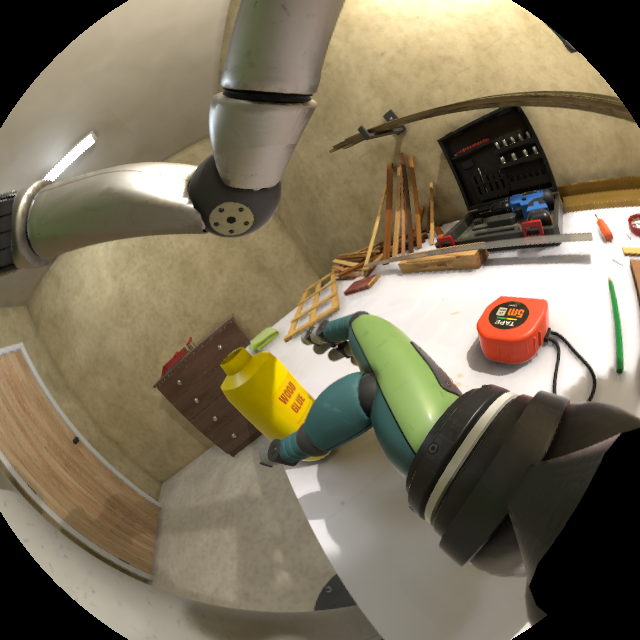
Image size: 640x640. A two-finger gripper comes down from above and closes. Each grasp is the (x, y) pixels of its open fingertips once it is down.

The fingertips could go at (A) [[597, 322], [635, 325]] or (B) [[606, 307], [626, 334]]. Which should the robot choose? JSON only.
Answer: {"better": "A", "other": "slips"}

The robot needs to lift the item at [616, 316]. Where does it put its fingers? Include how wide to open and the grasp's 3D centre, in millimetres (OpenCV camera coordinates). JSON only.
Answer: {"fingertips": [[605, 317], [626, 319]], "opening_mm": 29, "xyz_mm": [290, -2, 75]}

